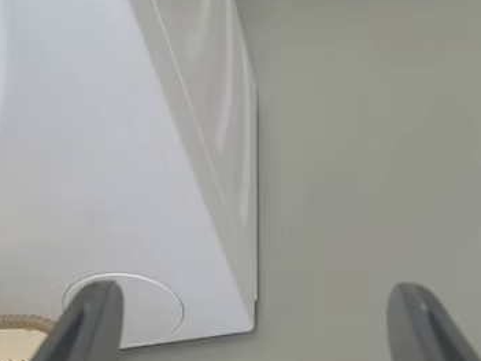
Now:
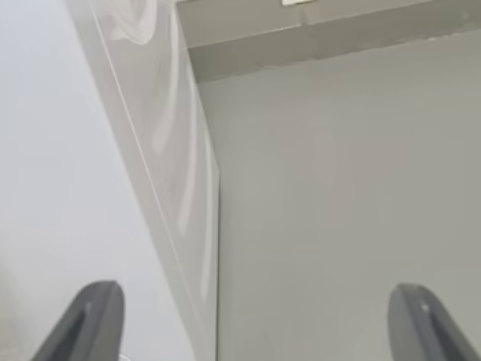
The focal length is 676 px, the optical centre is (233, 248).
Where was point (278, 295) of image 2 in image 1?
[322, 218]
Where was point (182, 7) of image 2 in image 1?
out of view
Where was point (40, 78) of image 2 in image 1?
out of view
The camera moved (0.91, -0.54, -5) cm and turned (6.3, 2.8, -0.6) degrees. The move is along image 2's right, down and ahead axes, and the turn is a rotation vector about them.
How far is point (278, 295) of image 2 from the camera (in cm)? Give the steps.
In image 1: (322, 218)
Lens distortion: small
Corrected for the turn = (322, 218) rotated by (-6.3, -2.8, 0.6) degrees = (289, 293)
Parallax in x = 289 - 278 = 11 px
Pixels from centre = 289 - 233 = 56 px
Depth = (focal length * move right - pixels from centre * move ahead) / parallax = (676 * 0.91 - 56 * (-5)) / 11 = (615.16 - (-280)) / 11 = 895.16 / 11 = 81.4 cm
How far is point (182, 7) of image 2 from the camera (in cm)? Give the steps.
In image 1: out of view, so can't triangulate
Estimated depth ≈ 141.2 cm
